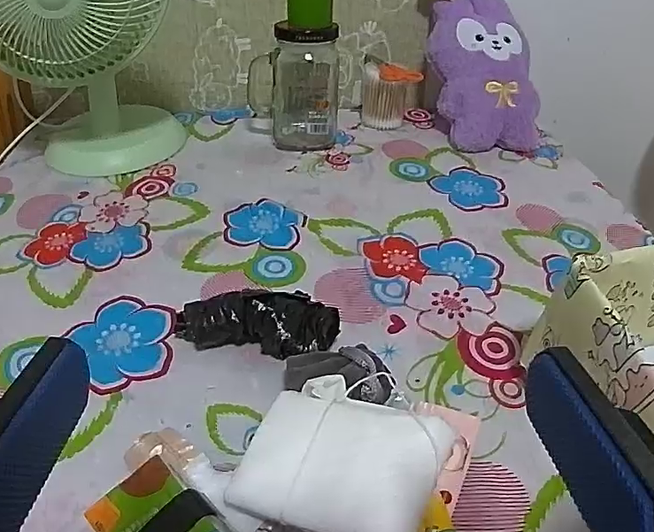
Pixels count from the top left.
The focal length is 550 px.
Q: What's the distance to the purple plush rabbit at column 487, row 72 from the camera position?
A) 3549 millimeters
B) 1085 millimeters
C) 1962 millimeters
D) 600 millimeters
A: D) 600 millimeters
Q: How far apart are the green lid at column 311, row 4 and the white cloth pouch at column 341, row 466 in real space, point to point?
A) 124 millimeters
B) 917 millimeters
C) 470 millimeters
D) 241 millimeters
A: C) 470 millimeters
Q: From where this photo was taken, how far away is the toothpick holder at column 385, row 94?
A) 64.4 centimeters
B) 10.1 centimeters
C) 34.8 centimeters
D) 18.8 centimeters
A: A) 64.4 centimeters
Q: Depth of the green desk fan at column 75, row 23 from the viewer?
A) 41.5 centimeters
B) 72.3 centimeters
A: A) 41.5 centimeters
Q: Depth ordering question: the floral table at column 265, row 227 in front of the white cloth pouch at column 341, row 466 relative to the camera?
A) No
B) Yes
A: A) No
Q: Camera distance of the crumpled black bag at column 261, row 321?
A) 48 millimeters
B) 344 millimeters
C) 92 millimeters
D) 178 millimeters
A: B) 344 millimeters
